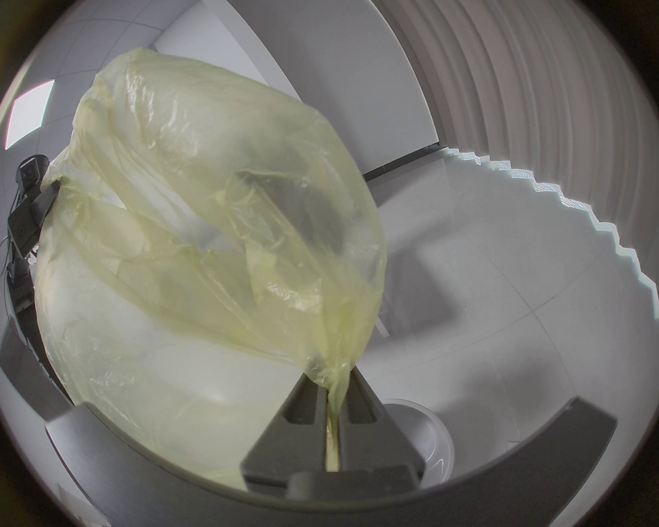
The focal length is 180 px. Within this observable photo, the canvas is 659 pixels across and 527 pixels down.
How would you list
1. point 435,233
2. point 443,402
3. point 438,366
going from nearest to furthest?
point 443,402 < point 438,366 < point 435,233

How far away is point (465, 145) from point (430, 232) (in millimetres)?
1095

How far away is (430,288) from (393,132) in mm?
1615

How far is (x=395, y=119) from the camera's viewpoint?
1370 mm

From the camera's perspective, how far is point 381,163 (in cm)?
164.3

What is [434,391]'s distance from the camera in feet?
1.337

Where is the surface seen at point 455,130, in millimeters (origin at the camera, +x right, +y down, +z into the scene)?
(1105, -1164, 1114)

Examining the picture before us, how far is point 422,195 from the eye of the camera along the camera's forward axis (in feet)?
3.702

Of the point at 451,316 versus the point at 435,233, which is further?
the point at 435,233

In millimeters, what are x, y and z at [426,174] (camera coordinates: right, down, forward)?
(820, -760, 1298)

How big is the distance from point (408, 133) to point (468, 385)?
2011 millimetres

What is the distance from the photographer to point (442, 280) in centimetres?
64.6

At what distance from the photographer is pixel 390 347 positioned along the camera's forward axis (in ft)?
1.904

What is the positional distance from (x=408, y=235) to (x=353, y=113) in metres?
1.338

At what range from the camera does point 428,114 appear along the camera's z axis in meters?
1.310

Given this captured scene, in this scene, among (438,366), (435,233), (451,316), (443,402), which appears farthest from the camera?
(435,233)

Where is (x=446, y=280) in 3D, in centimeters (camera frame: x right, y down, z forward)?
(47.0, 6.3, 63.6)

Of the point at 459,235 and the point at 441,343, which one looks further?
the point at 459,235

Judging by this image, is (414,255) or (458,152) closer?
(414,255)

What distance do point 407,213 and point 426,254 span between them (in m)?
0.395

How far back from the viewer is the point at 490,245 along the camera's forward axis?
1.994 feet

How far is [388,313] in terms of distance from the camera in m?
0.682

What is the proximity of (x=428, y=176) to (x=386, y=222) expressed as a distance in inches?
25.36
